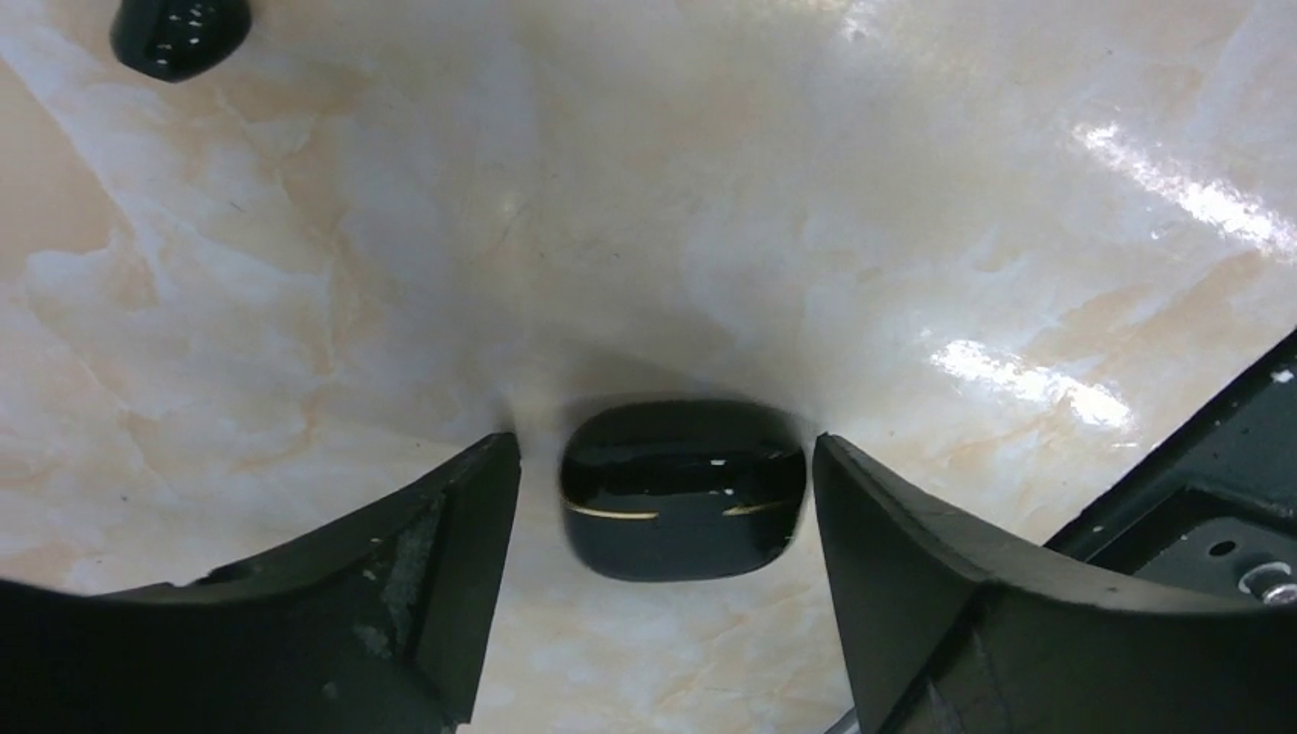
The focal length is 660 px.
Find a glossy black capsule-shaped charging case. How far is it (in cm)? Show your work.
Location: (682, 480)
Edges: (564, 496), (805, 484)
Apparent span = sqrt((805 - 564)^2 + (496 - 484)^2) = 241 px
Physical span ≈ 5.2 cm
Distance = focal length * physical span / apparent span = 660 * 5.2 / 241 = 14.2 cm
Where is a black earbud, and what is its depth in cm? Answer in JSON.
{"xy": [178, 37], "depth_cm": 8.7}
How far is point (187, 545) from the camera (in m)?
0.164
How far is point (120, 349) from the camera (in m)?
0.129
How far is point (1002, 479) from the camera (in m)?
0.167
